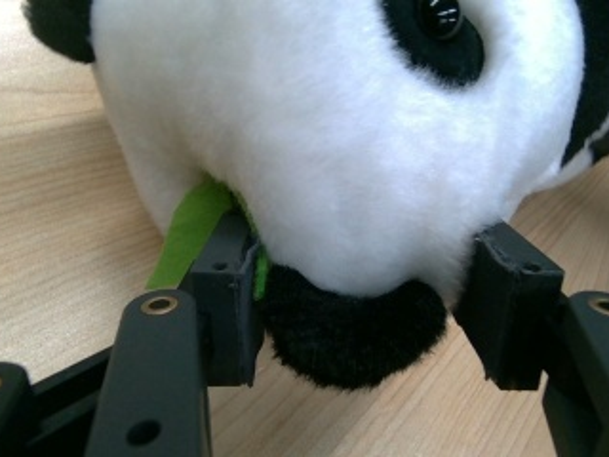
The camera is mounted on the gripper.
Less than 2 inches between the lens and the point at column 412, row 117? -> No
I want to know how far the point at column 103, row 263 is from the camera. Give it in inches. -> 5.0
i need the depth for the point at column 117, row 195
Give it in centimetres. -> 14.1
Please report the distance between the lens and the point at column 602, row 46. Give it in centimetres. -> 8.8
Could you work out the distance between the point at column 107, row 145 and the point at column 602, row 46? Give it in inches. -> 5.9
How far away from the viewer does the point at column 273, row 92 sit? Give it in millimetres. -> 73
